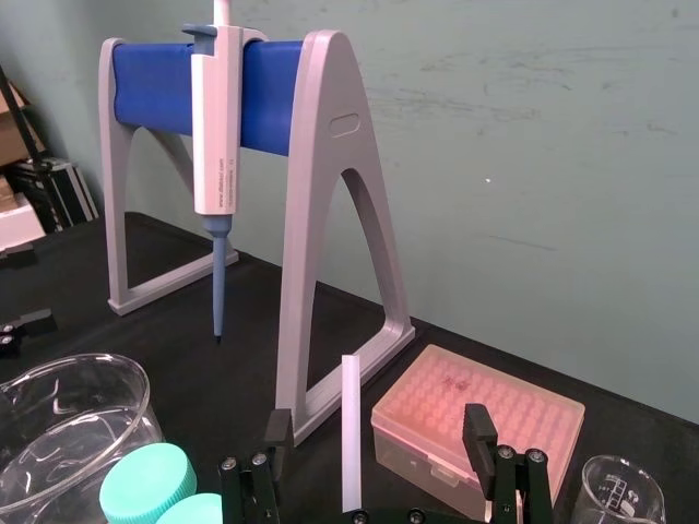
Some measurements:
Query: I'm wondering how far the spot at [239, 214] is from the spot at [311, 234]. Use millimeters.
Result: 778
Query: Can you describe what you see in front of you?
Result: I see a pipette hanging on a stand with a blue crossbar, along with a pink-lidded box, clear glass containers and turquoise caps on a black tabletop against a grey-green wall.
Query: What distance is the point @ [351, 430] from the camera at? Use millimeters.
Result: 153
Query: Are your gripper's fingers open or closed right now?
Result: My gripper is open, with its two black fingers spread apart.
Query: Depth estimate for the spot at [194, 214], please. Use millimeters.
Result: 1163
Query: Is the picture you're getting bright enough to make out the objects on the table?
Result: Yes, the lighting is good enough to make out the objects clearly.
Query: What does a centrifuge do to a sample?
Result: It spins the sample quickly so that its denser parts separate from the lighter ones.
